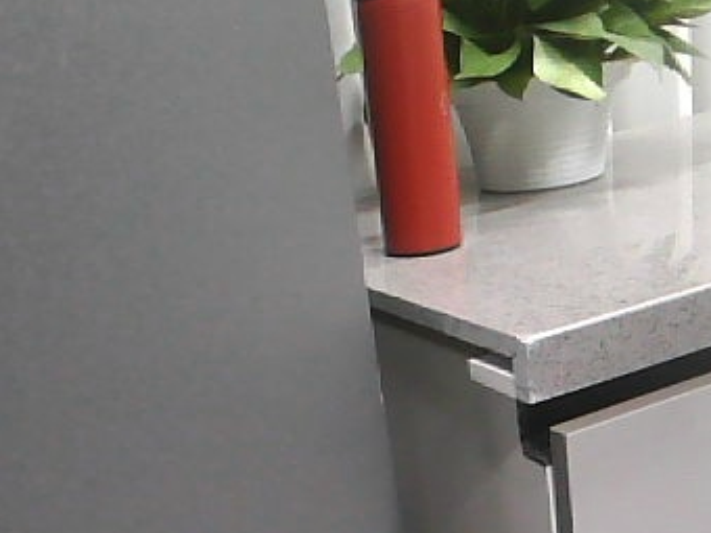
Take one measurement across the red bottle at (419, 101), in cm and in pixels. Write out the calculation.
Real size ≈ 7.3 cm
Edges: (366, 107), (449, 98)
Size in the image = √((449 − 366)² + (107 − 98)²) = 83 px
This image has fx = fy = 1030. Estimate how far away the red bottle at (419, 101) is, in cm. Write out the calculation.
Depth = focal length × real size / size in the image = 1030 × 7.3 / 83 = 90.6 cm
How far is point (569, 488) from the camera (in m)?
0.70
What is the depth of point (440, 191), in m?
0.92
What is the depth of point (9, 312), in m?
0.49
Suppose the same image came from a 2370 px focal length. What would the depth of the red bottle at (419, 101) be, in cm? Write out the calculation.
Depth = focal length × real size / size in the image = 2370 × 7.3 / 83 = 208.4 cm
